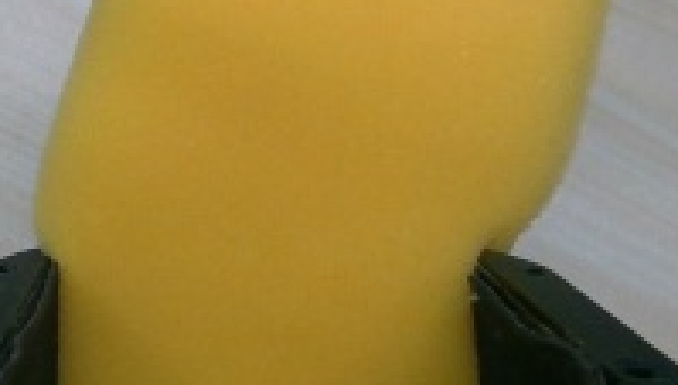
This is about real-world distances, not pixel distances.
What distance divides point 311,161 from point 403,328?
0.080ft

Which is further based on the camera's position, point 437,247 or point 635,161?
point 635,161

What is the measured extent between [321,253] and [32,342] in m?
0.038

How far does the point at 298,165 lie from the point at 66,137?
0.033 metres

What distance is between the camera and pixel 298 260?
3.77 inches

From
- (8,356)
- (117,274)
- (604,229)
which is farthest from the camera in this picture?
(604,229)

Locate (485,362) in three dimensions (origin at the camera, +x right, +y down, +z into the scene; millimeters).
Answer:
(18, 21, 95)

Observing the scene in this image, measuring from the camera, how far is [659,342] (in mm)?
197

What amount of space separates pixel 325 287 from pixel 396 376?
0.57 inches

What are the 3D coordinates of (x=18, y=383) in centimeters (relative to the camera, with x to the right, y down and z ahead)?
(-3.3, 2.0, 7.1)

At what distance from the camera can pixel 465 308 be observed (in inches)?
3.88

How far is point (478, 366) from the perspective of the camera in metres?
0.097

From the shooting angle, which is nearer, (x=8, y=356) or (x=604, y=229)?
(x=8, y=356)

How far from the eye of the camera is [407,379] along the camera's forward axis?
96 millimetres

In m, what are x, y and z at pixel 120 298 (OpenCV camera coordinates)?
(-0.029, 0.014, 0.094)

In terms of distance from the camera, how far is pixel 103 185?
9.6 centimetres

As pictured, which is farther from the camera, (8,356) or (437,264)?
(437,264)

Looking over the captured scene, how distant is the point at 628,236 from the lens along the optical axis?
0.674 ft

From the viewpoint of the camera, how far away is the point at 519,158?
0.103 meters

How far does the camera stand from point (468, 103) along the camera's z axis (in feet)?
0.333

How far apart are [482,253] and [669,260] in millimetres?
122

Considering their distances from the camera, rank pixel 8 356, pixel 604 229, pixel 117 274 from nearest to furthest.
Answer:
pixel 8 356
pixel 117 274
pixel 604 229

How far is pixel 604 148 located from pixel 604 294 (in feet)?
0.131
